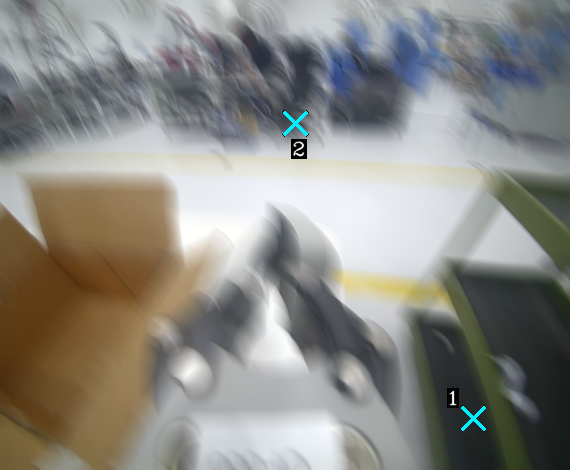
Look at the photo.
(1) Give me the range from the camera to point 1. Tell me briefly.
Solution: About 0.61 m.
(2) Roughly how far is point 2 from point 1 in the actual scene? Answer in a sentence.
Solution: That's roughly 3.00 m.
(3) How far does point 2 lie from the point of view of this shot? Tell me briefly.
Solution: Approximately 2.79 m.
